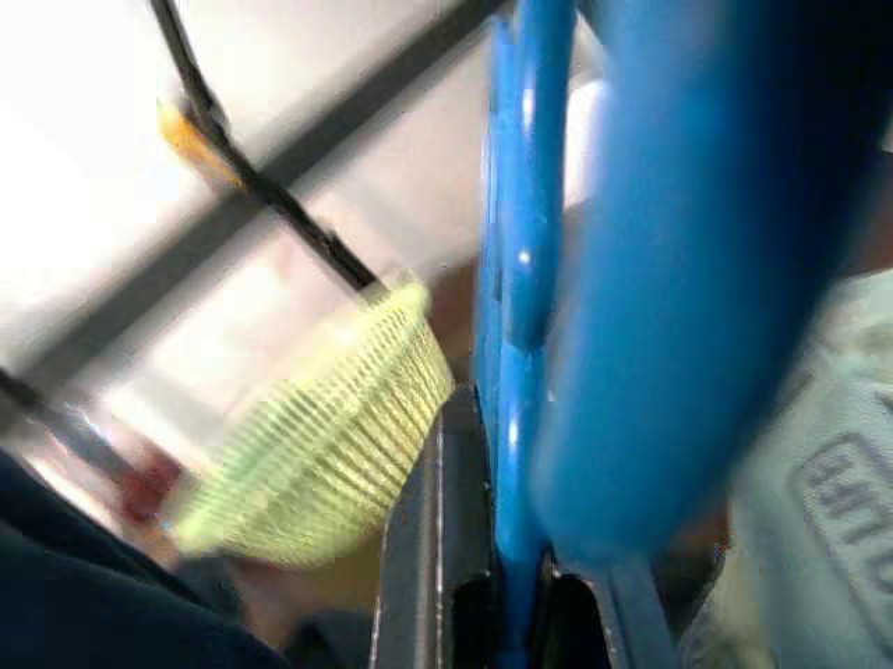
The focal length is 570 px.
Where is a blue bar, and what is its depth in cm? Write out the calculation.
Position in the image: (745, 119)
Opposite edges: (582, 259), (818, 299)
Size in the image = √((818 - 582)² + (299 - 259)²) = 239 px
Actual size ≈ 1.8 cm
Distance from the camera = focal length · actual size / size in the image = 570 · 1.8 / 239 = 4.3 cm
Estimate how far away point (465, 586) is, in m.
0.06
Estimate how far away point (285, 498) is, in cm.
37.8
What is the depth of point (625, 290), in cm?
4.7
